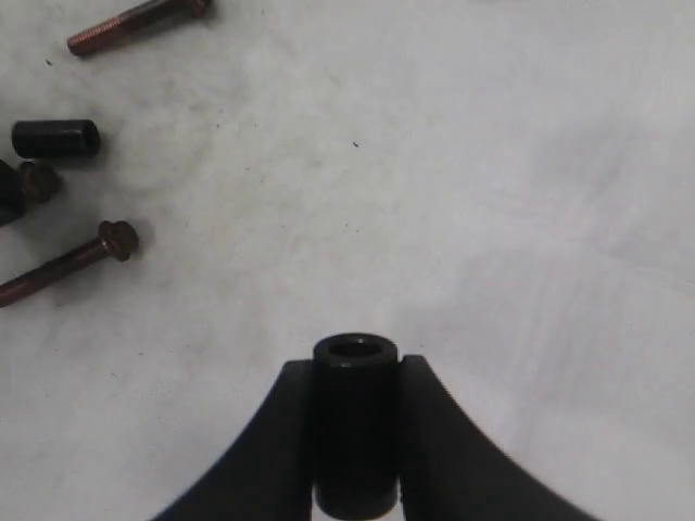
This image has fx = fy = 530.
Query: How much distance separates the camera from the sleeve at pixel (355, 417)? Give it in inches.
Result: 4.1 inches.
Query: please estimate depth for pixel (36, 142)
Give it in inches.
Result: 9.7 inches.
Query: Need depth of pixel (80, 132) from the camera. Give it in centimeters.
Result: 24.7 centimeters.
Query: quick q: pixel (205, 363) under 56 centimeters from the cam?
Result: Yes.
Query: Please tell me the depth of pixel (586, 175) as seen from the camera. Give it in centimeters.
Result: 26.0 centimeters.
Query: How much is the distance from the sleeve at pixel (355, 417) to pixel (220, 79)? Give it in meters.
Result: 0.207 meters.
